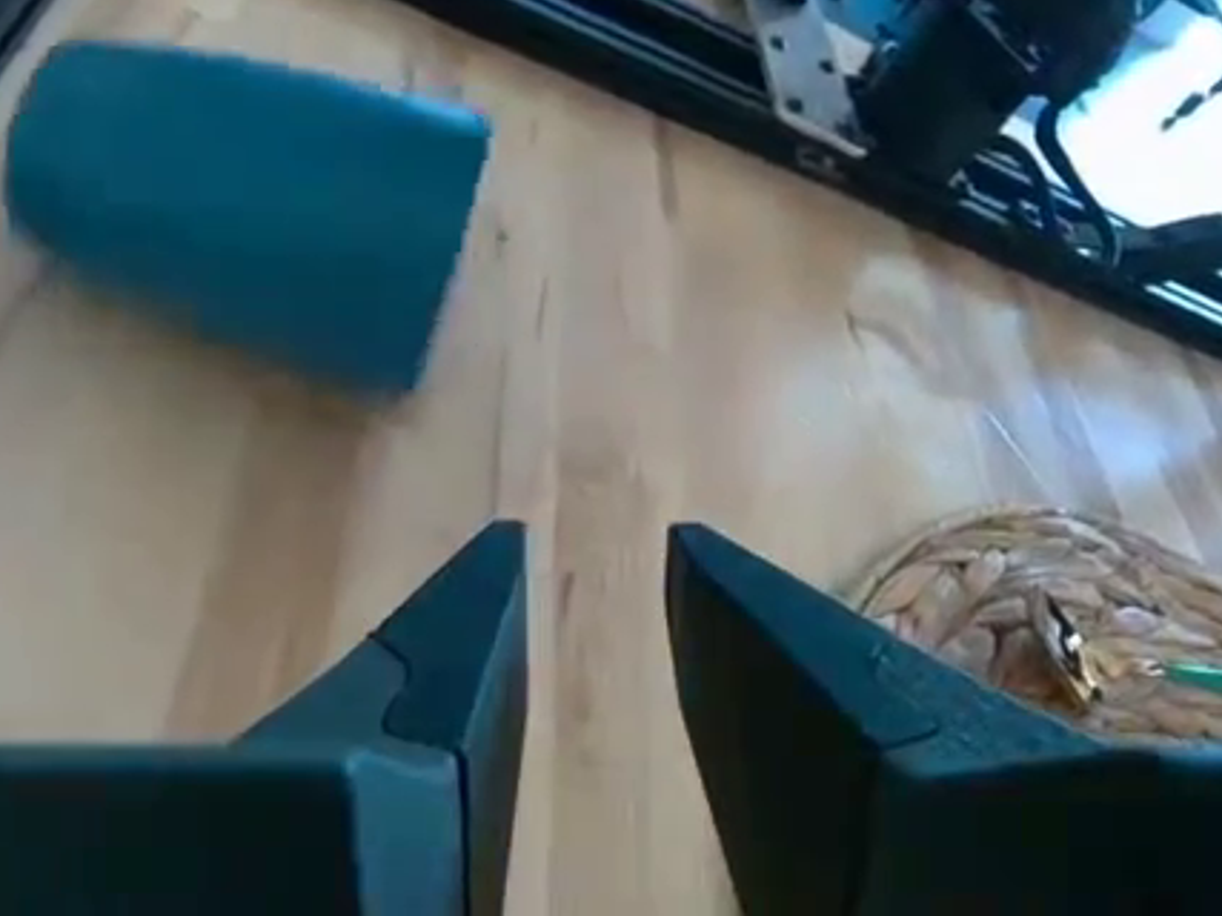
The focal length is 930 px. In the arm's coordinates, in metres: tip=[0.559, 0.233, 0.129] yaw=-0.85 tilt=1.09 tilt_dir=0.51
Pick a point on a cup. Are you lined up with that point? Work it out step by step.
Cup: at (247, 201)
Spot straight below the gripper: (373, 835)
Gap right in the picture ≈ -0.055 m
Gap up in the picture ≈ 0.111 m
Picture right, in the arm's axes = (cos(yaw), sin(yaw)) = (cos(-0.85), sin(-0.85)) = (0.660, -0.751)
Picture up, in the arm's axes = (-sin(yaw), cos(yaw)) = (0.751, 0.660)
Move = gap right × picture right + gap up × picture up = -0.055 × (0.660, -0.751) + 0.111 × (0.751, 0.660) = (0.047, 0.115) m
Goal = tip + move = (0.559, 0.233) + (0.047, 0.115) = (0.606, 0.348) m
Length of the move = √(0.047² + 0.115²) = 0.124 m
Lined up (within 0.02 m)? 0.124 ≥ 0.02, so no
